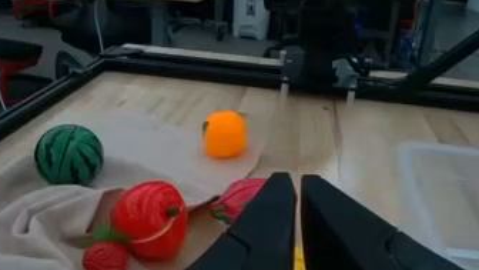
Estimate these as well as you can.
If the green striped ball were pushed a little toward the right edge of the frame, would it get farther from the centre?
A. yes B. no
B
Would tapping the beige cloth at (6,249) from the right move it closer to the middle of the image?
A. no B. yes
A
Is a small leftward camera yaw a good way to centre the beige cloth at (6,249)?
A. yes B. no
A
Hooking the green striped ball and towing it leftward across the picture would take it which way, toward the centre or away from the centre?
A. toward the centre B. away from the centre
B
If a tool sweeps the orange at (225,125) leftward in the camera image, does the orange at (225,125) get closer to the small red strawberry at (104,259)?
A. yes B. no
A
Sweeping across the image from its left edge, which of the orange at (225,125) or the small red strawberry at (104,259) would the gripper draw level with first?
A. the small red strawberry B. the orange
A
